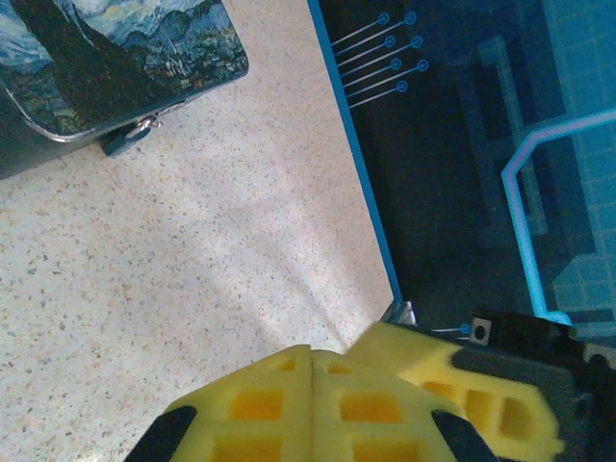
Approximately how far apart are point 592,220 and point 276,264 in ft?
1.529

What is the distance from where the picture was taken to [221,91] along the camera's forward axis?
1.192 feet

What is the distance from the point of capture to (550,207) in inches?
21.71

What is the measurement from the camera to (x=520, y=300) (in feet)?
1.975

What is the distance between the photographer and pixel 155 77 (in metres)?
0.201

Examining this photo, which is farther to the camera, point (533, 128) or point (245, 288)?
point (533, 128)

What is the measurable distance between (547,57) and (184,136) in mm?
502

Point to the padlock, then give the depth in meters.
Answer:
[125,138], 0.234 meters

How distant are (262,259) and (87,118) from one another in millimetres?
221

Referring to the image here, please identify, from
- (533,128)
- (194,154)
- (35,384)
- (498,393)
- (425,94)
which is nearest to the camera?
(498,393)

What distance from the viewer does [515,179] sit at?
1.848ft

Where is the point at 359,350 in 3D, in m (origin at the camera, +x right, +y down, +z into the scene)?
(0.016, 0.037, 0.114)

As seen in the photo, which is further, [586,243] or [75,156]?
[586,243]

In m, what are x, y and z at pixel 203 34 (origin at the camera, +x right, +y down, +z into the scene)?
(-0.068, -0.128, 0.242)

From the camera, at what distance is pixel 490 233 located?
59.8cm

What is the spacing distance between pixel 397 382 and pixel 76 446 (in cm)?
21.3

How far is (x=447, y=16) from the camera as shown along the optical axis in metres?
0.555

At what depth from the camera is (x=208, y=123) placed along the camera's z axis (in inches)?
13.34
